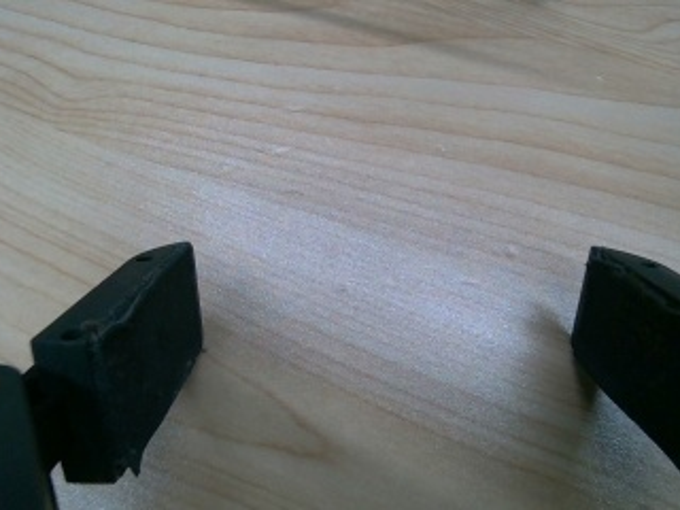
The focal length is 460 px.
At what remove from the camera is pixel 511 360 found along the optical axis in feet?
0.32

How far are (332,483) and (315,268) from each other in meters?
0.04

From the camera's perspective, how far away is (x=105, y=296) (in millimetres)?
69

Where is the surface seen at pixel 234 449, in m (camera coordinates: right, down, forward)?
(-0.021, 0.038, 0.090)

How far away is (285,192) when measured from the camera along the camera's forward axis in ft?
0.39

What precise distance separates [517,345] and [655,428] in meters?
0.03

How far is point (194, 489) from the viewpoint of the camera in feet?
0.28

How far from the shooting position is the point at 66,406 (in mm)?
61

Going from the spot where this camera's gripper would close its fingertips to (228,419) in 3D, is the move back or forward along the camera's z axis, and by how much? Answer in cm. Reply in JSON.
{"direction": "back", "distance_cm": 1.9}

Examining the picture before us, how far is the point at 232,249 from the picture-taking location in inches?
4.35

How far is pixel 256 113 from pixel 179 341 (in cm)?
7.3

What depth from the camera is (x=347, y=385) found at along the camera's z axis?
96mm

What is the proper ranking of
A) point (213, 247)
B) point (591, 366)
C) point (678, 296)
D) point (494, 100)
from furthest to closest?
point (494, 100), point (213, 247), point (591, 366), point (678, 296)

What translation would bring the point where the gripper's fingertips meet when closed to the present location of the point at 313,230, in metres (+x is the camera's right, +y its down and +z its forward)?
(-0.017, -0.015, 0.000)

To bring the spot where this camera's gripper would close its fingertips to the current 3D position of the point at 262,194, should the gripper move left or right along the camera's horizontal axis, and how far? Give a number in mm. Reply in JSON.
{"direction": "left", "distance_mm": 30}

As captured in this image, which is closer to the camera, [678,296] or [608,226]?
[678,296]

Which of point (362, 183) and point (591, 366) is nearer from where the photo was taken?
point (591, 366)

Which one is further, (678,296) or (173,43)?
(173,43)

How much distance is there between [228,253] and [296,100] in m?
0.05

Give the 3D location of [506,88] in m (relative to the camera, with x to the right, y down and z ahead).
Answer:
(0.049, -0.049, 0.133)

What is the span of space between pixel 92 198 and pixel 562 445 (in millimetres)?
122

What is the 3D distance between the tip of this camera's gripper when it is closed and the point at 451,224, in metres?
0.02

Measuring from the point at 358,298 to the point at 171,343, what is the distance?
0.04 meters

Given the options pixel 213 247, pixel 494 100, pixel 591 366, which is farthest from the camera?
pixel 494 100

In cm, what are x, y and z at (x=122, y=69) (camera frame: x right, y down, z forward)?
(-6.5, -5.6, 13.8)

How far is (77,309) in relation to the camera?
65mm

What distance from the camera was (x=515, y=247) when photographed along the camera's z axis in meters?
0.11
